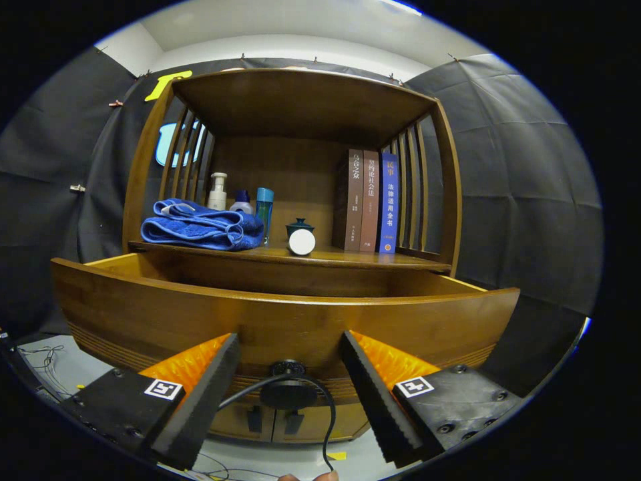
As far as I can tell, the folded blue towel at (x=201, y=228) is 27.4 centimetres from the camera.
Seen from the camera, the white disc at (x=301, y=241) lies at a depth of 30.2 centimetres.
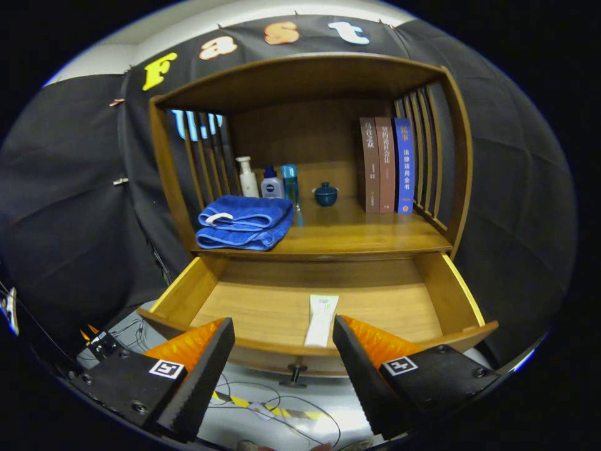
As far as I can tell, the folded blue towel at (x=243, y=222) is 38.4 centimetres from the camera.
Seen from the camera, the spot at (x=365, y=318) lies at a depth of 32.0 centimetres.
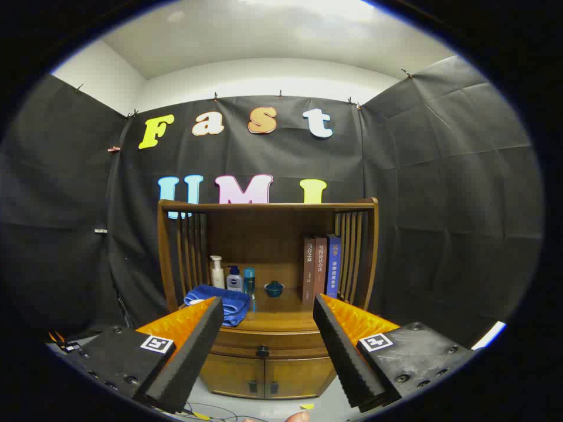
As far as I can tell, the small teal bowl at (x=274, y=288) is 64.9 centimetres from the camera.
Seen from the camera, the countertop at (x=276, y=321) lies at a depth of 47.2 centimetres.
